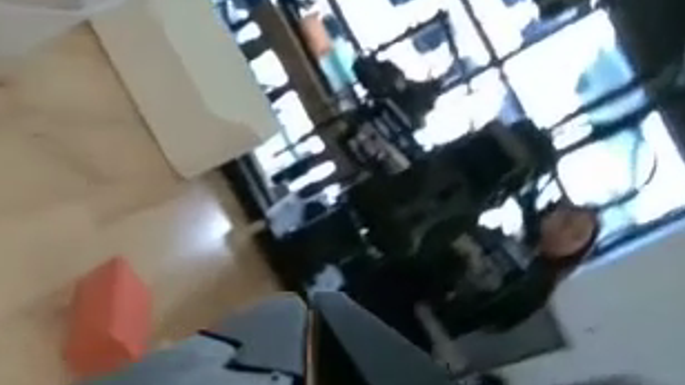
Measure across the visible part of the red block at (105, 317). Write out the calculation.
Real size ≈ 4.0 cm
Edge pixels: (72, 317), (150, 317)
Size in the image = 150 - 72 = 78 px
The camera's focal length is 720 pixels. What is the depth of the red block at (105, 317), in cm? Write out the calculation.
Distance from the camera = focal length × real size / size in the image = 720 × 4.0 / 78 = 36.9 cm
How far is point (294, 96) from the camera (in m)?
2.186
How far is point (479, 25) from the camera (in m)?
4.176
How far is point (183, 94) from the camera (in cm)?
60.6
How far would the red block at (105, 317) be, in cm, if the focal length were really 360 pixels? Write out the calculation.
Distance from the camera = focal length × real size / size in the image = 360 × 4.0 / 78 = 18.5 cm
